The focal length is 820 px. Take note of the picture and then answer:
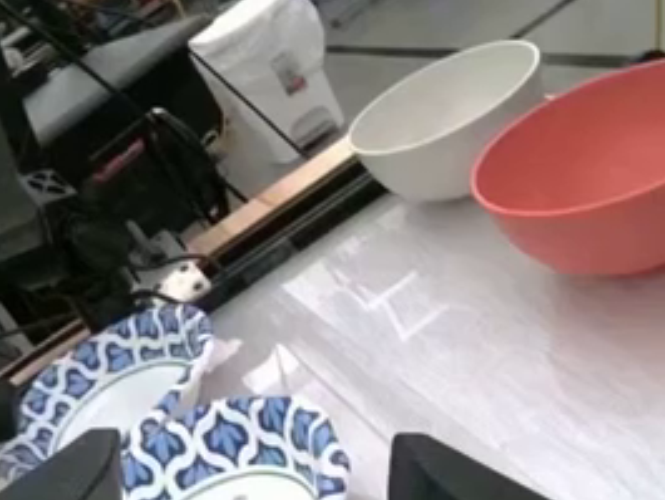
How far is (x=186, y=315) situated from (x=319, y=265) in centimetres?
13.2

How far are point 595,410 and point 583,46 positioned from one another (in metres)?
2.952

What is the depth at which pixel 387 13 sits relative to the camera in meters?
5.006

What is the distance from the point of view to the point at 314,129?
139.62 inches

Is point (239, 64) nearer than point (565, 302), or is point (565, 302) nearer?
point (565, 302)

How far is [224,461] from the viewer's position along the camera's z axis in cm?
47.3

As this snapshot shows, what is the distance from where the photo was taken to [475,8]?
166.38 inches

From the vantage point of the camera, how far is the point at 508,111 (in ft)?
1.954

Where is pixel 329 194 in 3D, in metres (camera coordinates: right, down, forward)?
(-0.006, -0.049, 0.765)

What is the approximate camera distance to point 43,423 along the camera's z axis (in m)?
0.593

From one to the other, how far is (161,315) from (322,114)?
2.991 metres

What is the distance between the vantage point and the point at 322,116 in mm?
3551

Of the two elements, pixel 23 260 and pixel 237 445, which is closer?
pixel 237 445

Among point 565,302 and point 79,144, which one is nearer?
point 565,302

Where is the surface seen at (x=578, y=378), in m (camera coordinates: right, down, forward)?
(0.124, 0.067, 0.444)

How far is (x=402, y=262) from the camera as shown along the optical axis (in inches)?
24.89

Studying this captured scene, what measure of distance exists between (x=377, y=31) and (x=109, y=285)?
431.3cm

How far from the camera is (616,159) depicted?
551mm

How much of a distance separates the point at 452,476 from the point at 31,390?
0.581 meters

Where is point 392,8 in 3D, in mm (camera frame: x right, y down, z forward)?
(317, -1399, 5054)

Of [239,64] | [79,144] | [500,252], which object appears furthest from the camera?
[239,64]

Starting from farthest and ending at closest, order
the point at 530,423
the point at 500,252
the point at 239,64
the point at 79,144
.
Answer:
the point at 239,64 → the point at 79,144 → the point at 500,252 → the point at 530,423

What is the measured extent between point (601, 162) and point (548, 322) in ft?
0.396
